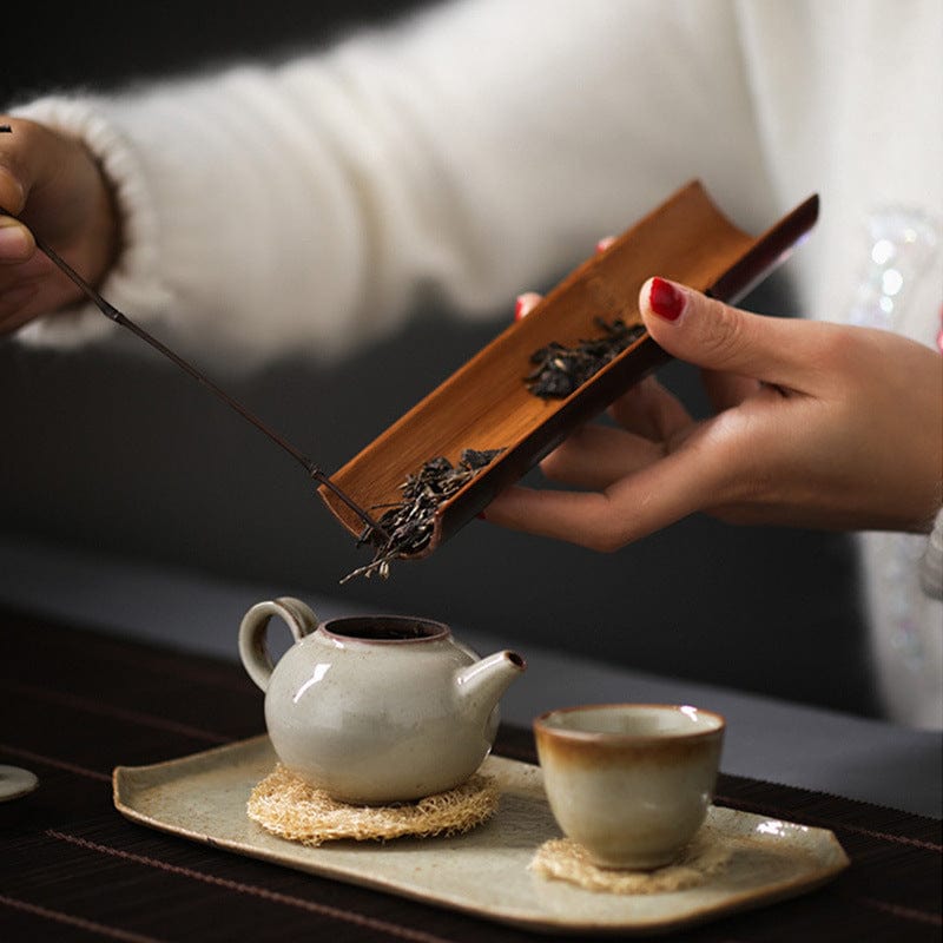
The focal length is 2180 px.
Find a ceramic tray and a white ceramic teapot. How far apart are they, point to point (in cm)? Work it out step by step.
Ceramic tray: at (474, 855), depth: about 76.6 cm
White ceramic teapot: at (376, 700), depth: about 77.6 cm
Difference in the image plane: about 6.4 cm
Depth difference = 77.6 - 76.6 = 1.0 cm
Distance = sqrt(difference in the image plane^2 + depth difference^2) = sqrt(6.4^2 + 1.0^2) = 6.5 cm
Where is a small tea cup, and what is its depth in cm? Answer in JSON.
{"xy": [631, 777], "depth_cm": 71.1}
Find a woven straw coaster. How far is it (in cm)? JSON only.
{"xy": [364, 822], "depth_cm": 77.3}
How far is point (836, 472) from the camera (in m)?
0.895
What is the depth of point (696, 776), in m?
0.719
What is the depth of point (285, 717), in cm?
79.1
